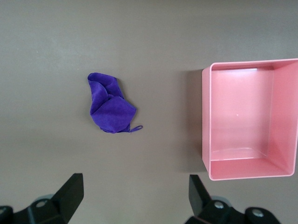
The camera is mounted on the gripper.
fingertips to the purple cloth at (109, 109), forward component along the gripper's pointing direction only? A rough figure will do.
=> Around 36 cm
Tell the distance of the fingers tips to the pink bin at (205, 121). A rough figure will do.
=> Around 41 cm
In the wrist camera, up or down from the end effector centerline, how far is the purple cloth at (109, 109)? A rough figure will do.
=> Up: 3 cm
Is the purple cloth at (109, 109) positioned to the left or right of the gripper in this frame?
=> Left
